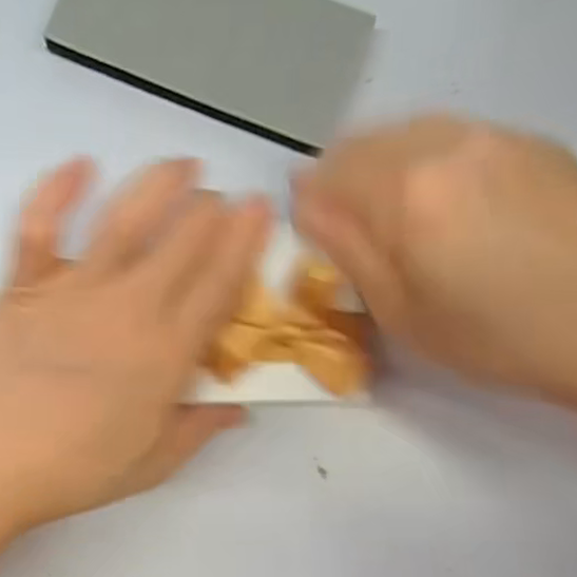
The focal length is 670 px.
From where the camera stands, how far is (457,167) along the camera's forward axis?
0.200m

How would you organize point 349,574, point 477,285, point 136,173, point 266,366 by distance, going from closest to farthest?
point 477,285, point 136,173, point 266,366, point 349,574

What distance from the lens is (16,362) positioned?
0.663 feet

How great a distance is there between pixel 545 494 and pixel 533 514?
10 mm

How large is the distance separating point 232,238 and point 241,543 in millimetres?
128

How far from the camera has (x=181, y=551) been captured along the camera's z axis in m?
0.272

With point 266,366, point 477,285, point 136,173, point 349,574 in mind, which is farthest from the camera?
point 349,574

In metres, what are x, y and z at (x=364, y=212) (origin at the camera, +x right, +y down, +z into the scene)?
(0.023, -0.023, 0.217)

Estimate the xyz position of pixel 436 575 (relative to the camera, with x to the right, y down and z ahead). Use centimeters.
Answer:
(6.1, 12.2, 29.5)

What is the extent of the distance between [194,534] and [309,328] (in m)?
0.101

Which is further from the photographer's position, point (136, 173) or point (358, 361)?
point (358, 361)

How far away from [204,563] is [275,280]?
0.398 ft

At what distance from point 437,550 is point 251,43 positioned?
0.757 ft

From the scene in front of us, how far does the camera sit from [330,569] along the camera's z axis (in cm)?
28.5

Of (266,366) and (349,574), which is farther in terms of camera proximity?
(349,574)

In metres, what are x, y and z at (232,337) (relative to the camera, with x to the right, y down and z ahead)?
(-0.021, 0.018, 0.245)

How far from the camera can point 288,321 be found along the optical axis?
252 millimetres

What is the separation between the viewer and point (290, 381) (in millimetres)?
253

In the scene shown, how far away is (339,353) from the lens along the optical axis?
256 millimetres

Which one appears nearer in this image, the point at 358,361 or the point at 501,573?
the point at 358,361

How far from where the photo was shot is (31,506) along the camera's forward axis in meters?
0.200

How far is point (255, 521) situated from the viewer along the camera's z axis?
279mm
